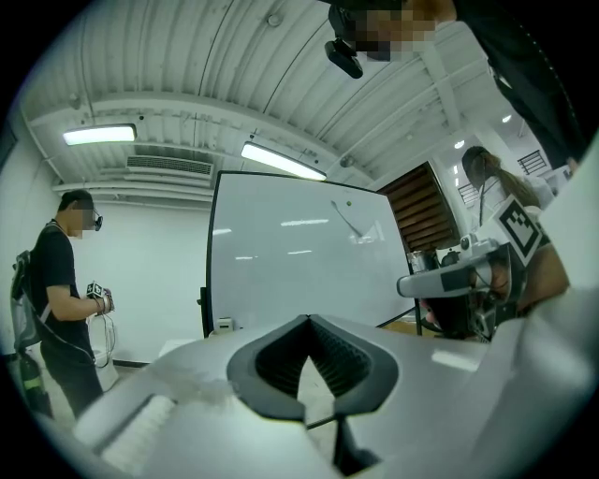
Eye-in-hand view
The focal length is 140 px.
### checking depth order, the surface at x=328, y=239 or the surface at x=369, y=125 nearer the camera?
the surface at x=328, y=239

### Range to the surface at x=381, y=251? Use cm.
approximately 82.4 cm

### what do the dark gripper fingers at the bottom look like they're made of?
They look like black rubber or flexible plastic.

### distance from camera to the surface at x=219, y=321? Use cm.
approximately 41.2 cm

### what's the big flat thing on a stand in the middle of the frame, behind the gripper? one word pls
Whiteboard

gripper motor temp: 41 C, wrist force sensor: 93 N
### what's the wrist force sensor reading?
93 N

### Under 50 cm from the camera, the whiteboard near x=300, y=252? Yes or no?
no

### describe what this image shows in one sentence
A fisheye view past dark gripper fingers into a white room with a whiteboard, where several people stand around, at least one wearing a headset and holding a device with a printed marker.

